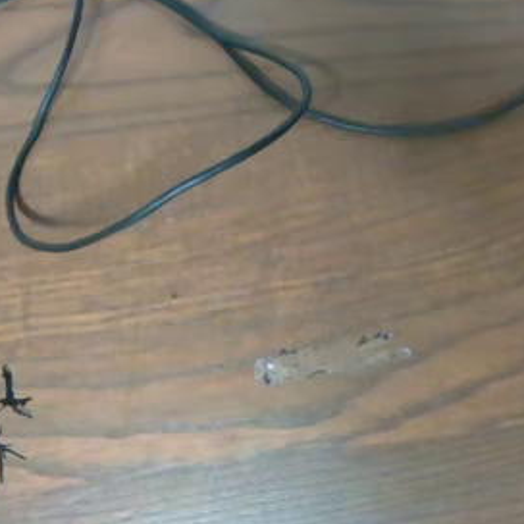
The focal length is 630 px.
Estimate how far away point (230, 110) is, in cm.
37.3
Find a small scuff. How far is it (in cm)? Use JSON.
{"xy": [347, 355], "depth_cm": 32.7}
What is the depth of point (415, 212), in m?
0.344
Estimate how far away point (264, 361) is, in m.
0.331
